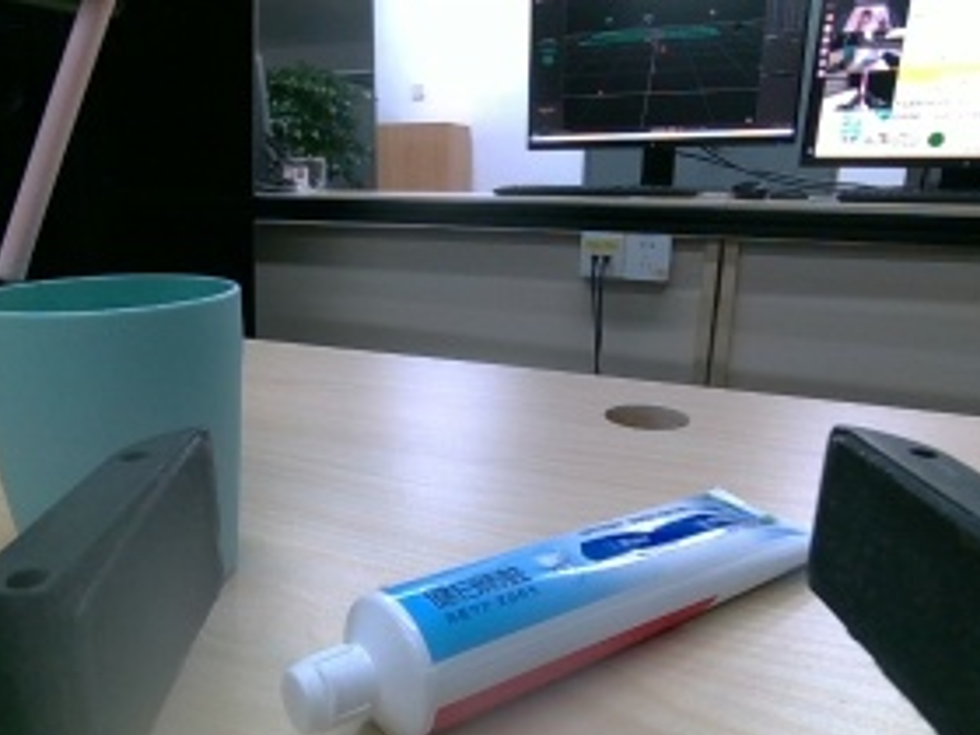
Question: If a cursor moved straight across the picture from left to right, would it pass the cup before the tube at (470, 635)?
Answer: yes

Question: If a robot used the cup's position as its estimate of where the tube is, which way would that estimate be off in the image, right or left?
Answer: left

